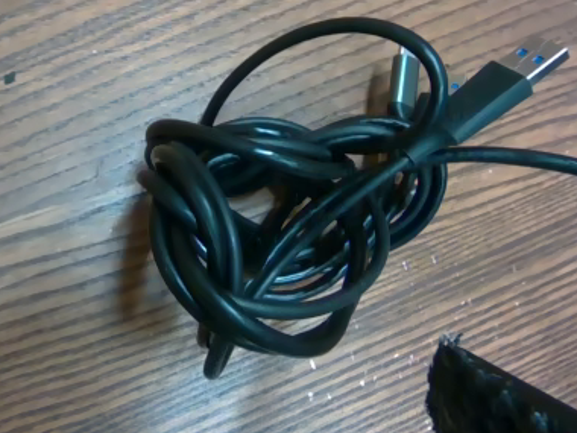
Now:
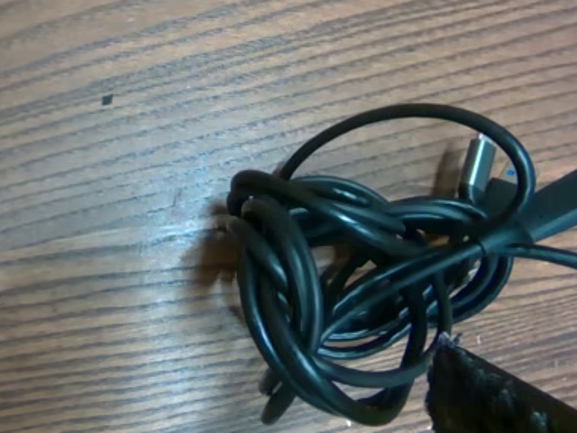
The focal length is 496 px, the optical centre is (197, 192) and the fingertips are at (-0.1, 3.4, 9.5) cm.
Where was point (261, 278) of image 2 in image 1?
[171, 226]
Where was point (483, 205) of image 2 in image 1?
[411, 119]
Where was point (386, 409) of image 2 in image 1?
[327, 336]
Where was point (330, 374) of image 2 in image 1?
[256, 311]
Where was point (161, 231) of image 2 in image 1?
[88, 204]
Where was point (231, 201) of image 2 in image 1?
[146, 156]
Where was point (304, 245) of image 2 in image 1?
[213, 183]
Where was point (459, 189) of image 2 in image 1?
[387, 108]
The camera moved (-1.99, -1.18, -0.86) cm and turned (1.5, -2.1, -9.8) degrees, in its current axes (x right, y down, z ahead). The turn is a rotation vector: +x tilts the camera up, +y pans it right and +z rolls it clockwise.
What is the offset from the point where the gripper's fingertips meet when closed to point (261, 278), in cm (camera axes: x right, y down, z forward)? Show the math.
In image 1: (171, 226)
Lens distortion: small
With the camera's turn undone = (171, 226) rotated by (-1.5, 2.1, 9.8) degrees = (183, 236)
Shift in x = 183 - 261 = -78 px
Pixels from centre = 183 - 197 = -14 px
Depth = (focal length · move right - pixels from centre · move ahead) / shift = (496 · (-1.99) - (-14) · (-0.86)) / (-78) = (-987.04 - 12.04) / (-78) = -999.08 / (-78) = 12.8 cm
Right of the camera = (x - centre x) · depth / focal length = (261 - 197) · 12.8 / 496 = 1.7 cm
Down from the camera = (y - centre y) · depth / focal length = (278 - 192) · 12.8 / 496 = 2.2 cm
Offset = (right, down, depth) - fingertips = (1.7, 2.2, 12.8) - (-0.1, 3.4, 9.5) = (1.8, -1.2, 3.3) cm
Would closing now pinch that exact spot? no
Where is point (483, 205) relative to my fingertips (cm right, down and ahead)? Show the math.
In image 1: (411, 119)
Lens distortion: small
With the camera's turn undone = (411, 119) rotated by (-1.5, 2.1, 9.8) degrees = (441, 171)
Shift in x = 441 - 483 = -42 px
Pixels from centre = 441 - 197 = 244 px
Depth = (focal length · move right - pixels from centre · move ahead) / shift = (496 · (-1.99) - 244 · (-0.86)) / (-42) = (-987.04 - (-209.84)) / (-42) = -777.2 / (-42) = 18.5 cm
Right of the camera = (x - centre x) · depth / focal length = (483 - 197) · 18.5 / 496 = 10.7 cm
Down from the camera = (y - centre y) · depth / focal length = (205 - 192) · 18.5 / 496 = 0.5 cm
Offset = (right, down, depth) - fingertips = (10.7, 0.5, 18.5) - (-0.1, 3.4, 9.5) = (10.8, -2.9, 9.0) cm
Would closing now pinch that exact spot? no
